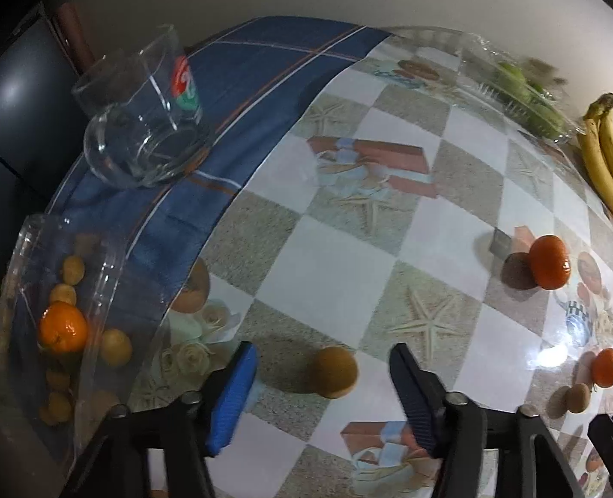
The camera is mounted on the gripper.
(1) Give a pixel on a small brown fruit, and its distance along the optical axis in millimeters.
Solution: [332, 372], 116 mm
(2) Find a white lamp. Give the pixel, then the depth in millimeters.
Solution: I can't tell, because I don't see any white lamp.
